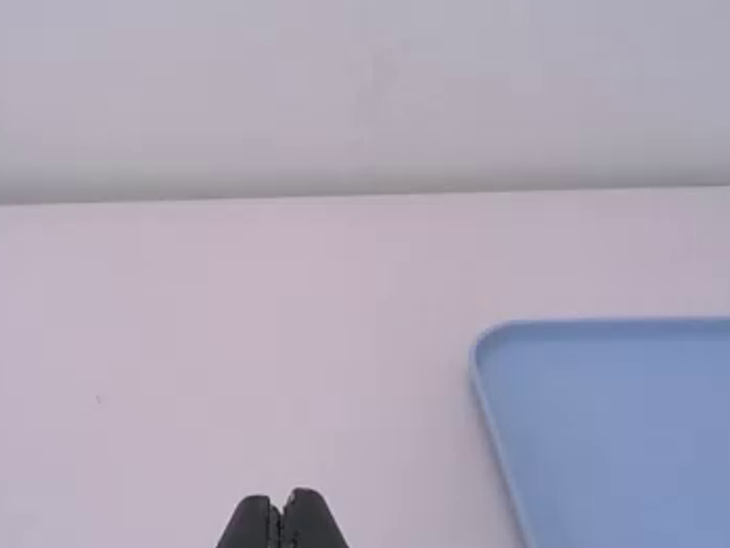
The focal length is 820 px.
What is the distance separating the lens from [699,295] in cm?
49.2

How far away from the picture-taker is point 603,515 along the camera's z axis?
1.148 ft

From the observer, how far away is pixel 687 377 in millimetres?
427

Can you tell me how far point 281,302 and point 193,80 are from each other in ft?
0.60

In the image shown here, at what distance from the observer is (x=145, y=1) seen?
1.690 ft

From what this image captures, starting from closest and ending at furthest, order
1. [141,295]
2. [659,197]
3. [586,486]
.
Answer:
[586,486] < [141,295] < [659,197]

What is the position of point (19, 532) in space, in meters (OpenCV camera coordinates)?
(-0.141, 0.105, 0.325)

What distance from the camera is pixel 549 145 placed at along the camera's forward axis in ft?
1.99

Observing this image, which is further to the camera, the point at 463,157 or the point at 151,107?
the point at 463,157

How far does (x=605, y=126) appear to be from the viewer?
603 mm

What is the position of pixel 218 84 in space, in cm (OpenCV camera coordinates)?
(-10.1, -13.0, 55.1)

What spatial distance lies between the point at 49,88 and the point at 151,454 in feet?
0.97

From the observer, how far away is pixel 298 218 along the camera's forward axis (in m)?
0.55

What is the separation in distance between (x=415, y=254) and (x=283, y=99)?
0.15 meters

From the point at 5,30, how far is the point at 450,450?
389 mm

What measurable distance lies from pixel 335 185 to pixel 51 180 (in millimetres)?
208

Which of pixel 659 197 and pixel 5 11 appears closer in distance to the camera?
pixel 5 11

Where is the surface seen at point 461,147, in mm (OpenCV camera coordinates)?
(68, -92, 600)

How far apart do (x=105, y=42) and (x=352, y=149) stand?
0.612ft

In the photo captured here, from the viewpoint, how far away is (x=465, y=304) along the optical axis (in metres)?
0.47

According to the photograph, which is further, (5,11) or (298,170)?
(298,170)

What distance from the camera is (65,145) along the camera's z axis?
56.1 cm

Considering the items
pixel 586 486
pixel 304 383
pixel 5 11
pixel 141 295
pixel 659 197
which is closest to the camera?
pixel 586 486
